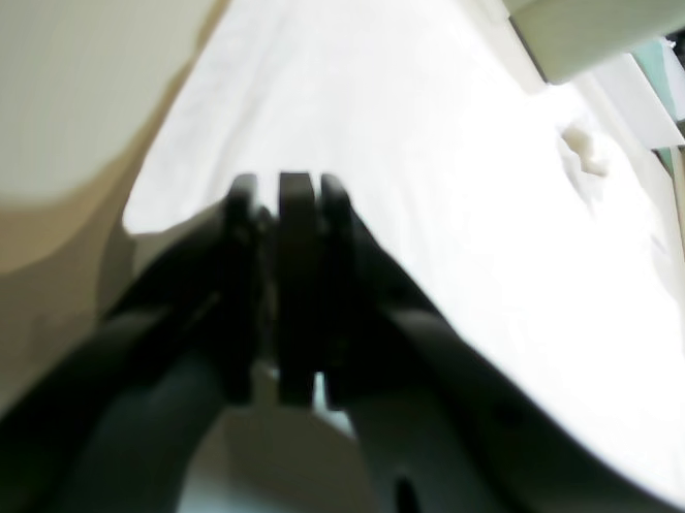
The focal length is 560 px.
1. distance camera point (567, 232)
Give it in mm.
526 mm
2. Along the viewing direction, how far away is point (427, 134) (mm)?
395 mm
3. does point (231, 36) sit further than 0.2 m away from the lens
yep
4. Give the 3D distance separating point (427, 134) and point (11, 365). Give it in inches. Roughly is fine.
12 in
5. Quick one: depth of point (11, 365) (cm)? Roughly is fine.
16 cm
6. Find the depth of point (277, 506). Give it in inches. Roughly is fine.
9 in
